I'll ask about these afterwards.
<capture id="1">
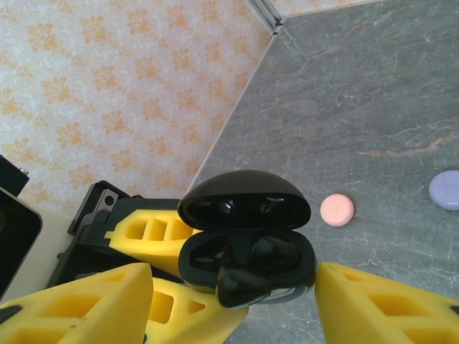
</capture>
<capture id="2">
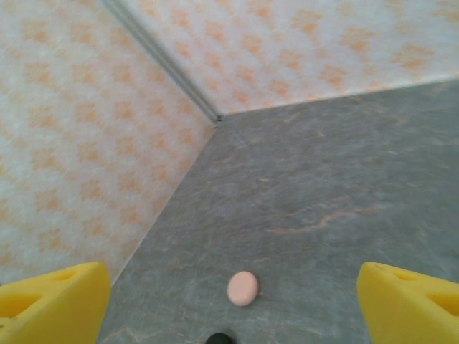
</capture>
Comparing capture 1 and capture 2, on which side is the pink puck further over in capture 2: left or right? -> Left.
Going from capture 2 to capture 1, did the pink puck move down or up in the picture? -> Up.
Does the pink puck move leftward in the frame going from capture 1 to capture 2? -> Yes.
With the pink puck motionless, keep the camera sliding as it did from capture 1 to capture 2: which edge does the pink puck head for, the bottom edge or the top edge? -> The bottom edge.
